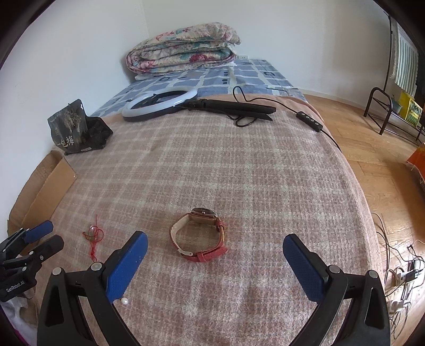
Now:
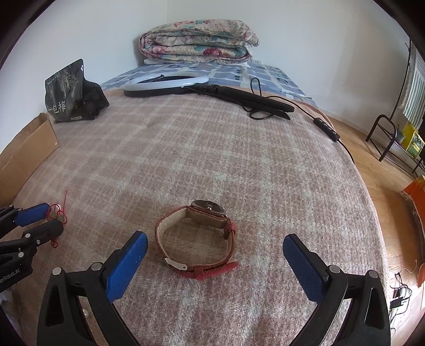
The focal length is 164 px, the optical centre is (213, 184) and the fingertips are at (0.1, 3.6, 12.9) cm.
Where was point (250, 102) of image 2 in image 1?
[235, 111]
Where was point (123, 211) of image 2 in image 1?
[145, 223]
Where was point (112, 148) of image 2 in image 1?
[126, 175]
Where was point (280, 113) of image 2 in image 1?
[262, 116]
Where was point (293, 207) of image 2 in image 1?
[271, 201]
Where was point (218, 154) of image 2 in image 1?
[210, 167]
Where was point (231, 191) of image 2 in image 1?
[221, 196]
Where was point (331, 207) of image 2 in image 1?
[307, 196]
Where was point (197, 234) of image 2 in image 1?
[199, 231]
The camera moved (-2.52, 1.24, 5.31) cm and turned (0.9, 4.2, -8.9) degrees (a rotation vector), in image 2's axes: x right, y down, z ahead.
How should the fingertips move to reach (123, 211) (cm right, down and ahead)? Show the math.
In image 1: (145, 223)
Lens distortion: too large to triangulate
Depth ≈ 13.5 cm
Right of the camera ≈ -8.4 cm
Down from the camera ≈ 2.5 cm
Offset = (right, down, depth) - fingertips = (-8.4, 2.5, 13.5) - (0.1, 3.6, 12.9) = (-8.5, -1.1, 0.6) cm
Would the fingertips close on that exact spot? no
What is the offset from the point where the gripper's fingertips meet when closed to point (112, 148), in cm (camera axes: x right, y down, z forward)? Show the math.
In image 1: (126, 175)
Lens distortion: too large to triangulate
Depth ≈ 19.5 cm
Right of the camera ≈ -14.3 cm
Down from the camera ≈ -5.1 cm
Offset = (right, down, depth) - fingertips = (-14.3, -5.1, 19.5) - (0.1, 3.6, 12.9) = (-14.4, -8.7, 6.6) cm
Would the fingertips close on that exact spot? no
